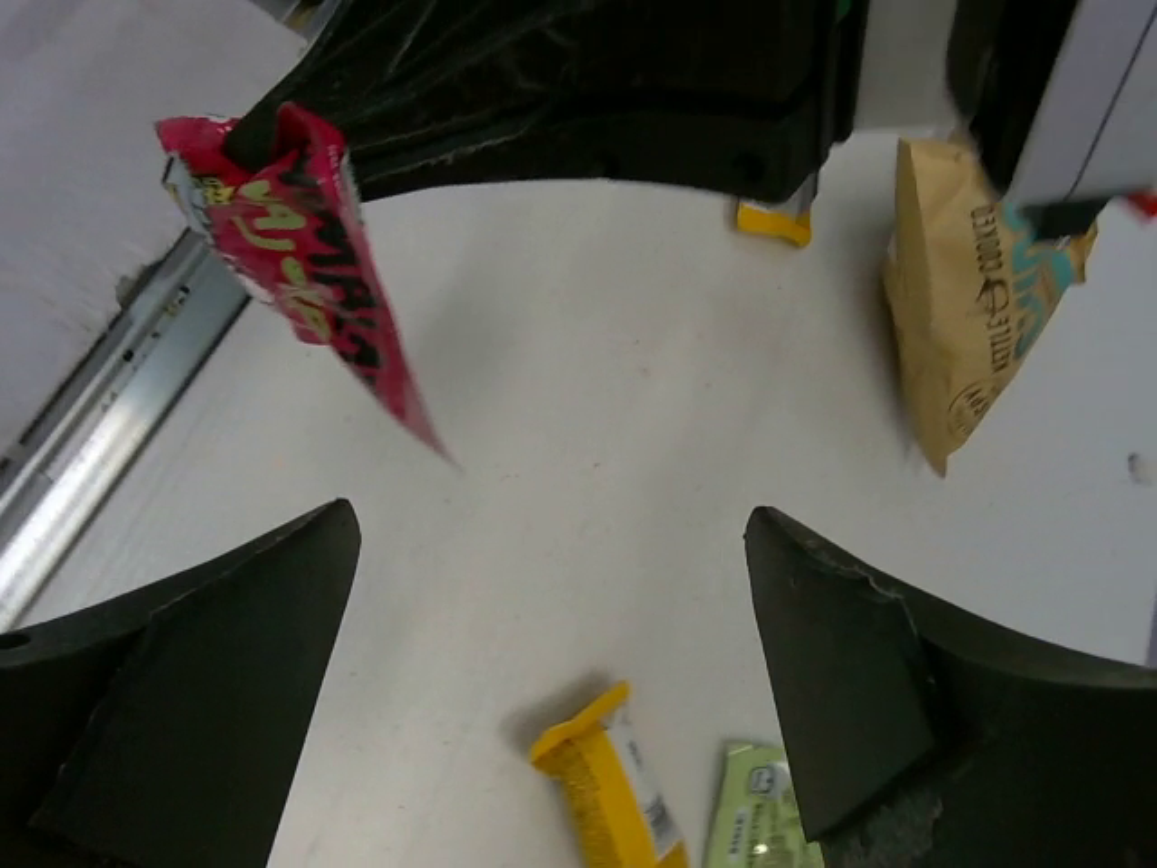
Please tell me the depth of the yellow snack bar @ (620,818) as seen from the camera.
Roughly 355 millimeters.
